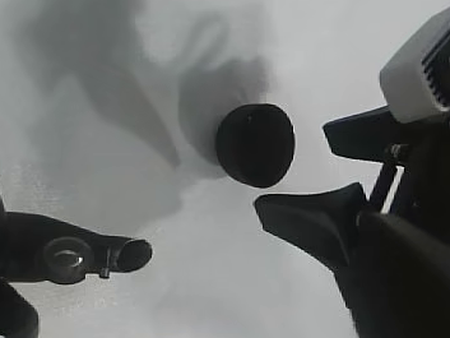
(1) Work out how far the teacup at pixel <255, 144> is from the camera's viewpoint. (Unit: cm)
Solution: about 37.8 cm
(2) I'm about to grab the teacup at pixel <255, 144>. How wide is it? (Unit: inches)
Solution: about 1.9 in
